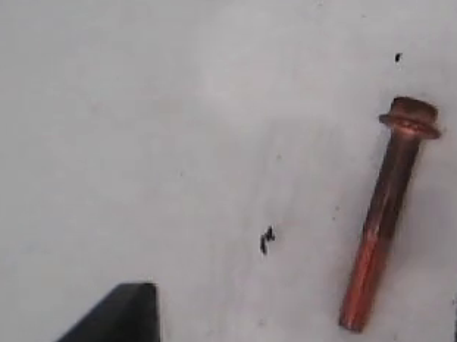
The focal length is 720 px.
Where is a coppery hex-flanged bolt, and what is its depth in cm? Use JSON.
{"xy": [412, 118], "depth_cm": 23.0}
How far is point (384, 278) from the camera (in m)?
0.233
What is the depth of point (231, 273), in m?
0.240
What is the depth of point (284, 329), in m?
0.235
